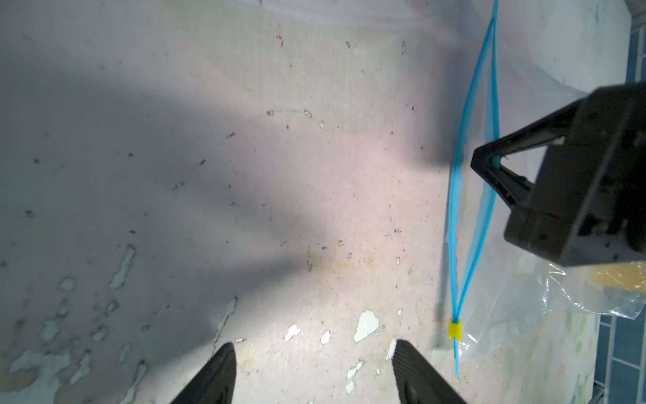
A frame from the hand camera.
| remaining stroke from the jaw tips to the yellow slider at (454,328) | 0.070 metres |
| the yellow slider at (454,328) left/right from fingers | Right by 0.121 metres |
